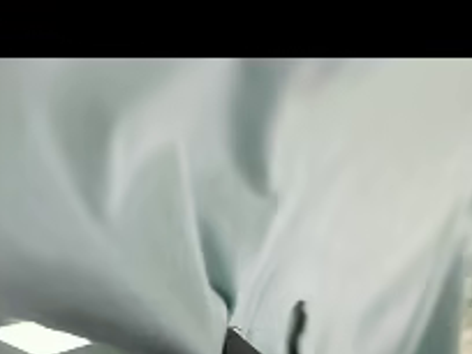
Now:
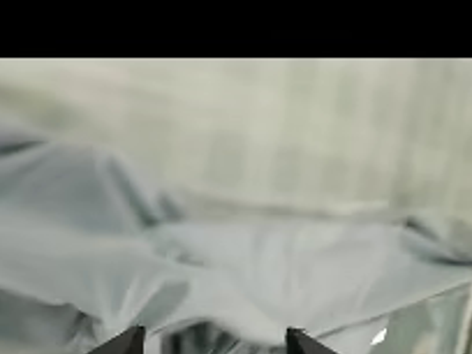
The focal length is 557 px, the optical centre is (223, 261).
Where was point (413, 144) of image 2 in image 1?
out of view
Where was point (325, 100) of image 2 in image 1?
out of view
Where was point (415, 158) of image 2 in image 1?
out of view
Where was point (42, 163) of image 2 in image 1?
out of view
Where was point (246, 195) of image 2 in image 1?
out of view
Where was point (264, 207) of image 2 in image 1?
out of view
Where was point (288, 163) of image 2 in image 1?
out of view
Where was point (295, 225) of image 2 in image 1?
out of view
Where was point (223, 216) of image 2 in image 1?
out of view
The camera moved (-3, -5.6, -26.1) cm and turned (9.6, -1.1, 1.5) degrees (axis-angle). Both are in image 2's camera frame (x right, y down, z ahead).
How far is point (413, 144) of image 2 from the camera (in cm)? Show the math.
In image 1: out of view, so can't triangulate
Depth by eye ≈ 63.7 cm
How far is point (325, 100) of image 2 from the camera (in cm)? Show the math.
In image 1: out of view, so can't triangulate
Depth by eye ≈ 48.1 cm
